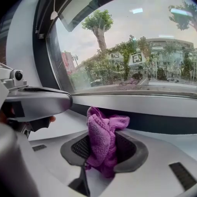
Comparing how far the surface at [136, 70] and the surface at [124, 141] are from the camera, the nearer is the surface at [124, 141].
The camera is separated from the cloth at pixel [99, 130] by 0.080 m.
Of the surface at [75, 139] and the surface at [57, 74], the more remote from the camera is the surface at [57, 74].
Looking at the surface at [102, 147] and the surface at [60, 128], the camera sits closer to the surface at [102, 147].
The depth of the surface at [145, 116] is 0.076 m.
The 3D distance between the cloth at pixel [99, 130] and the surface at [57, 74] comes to 0.555 m.
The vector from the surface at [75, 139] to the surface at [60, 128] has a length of 0.183 m.
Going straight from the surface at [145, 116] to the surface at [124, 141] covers 0.052 m.
